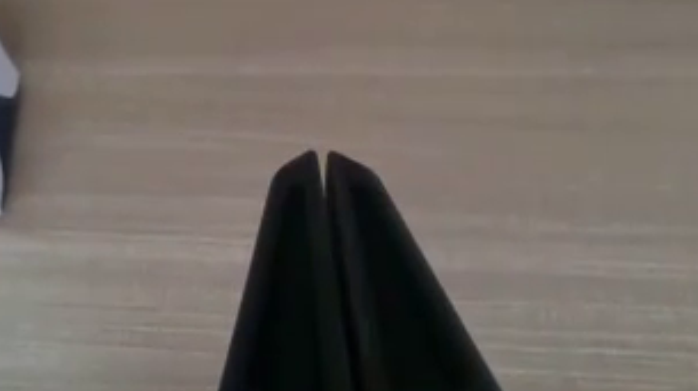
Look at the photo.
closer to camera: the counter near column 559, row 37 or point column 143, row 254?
point column 143, row 254
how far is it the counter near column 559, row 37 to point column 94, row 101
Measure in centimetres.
30.4
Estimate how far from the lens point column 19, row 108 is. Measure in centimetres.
46.7
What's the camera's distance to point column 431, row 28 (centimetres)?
51.1
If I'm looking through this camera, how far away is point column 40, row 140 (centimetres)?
45.3
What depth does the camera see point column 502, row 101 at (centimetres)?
47.8
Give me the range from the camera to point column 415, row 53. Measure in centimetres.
49.8
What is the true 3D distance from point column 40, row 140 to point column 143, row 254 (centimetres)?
11.2
